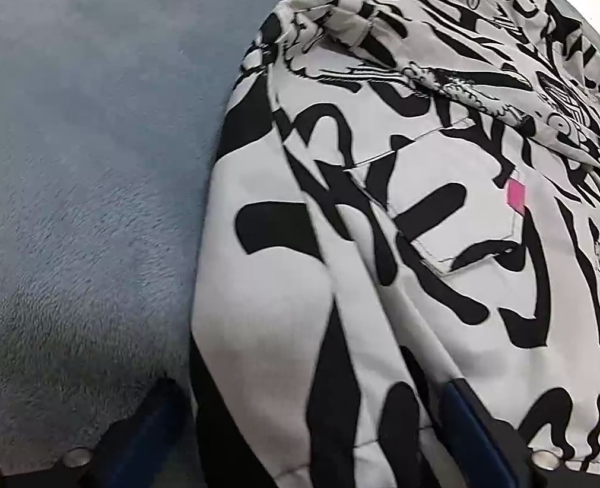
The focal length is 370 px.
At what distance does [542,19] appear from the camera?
14.85 inches

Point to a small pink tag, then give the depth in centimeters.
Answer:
(515, 196), 20.0 centimeters

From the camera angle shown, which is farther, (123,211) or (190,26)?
(190,26)

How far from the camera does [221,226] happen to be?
11.6 cm

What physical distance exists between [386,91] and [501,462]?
0.207 m

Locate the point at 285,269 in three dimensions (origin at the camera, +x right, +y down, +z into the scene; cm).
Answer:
(-0.4, 0.8, 10.6)

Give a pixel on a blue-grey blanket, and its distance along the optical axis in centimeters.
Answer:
[12, 151], 13.5 centimeters

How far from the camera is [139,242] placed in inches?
5.37

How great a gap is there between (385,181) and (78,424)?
17.1cm

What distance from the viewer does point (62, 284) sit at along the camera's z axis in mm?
119

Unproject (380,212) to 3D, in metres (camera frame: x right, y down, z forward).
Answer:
(0.035, -0.014, 0.155)

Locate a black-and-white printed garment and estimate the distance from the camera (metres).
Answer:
[428,216], 0.171 metres

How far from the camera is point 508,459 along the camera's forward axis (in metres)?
0.064

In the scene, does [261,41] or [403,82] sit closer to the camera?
[261,41]

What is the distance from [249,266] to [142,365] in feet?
0.183

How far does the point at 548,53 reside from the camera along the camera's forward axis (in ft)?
1.317

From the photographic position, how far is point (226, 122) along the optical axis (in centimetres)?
15.2

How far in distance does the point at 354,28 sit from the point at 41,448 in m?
0.288

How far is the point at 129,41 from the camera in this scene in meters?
0.186
